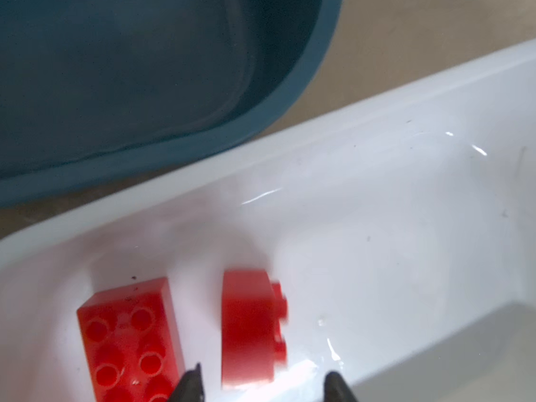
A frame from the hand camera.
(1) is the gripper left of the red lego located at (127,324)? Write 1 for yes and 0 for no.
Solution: 0
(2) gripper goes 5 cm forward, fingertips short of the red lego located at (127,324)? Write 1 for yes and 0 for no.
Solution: 0
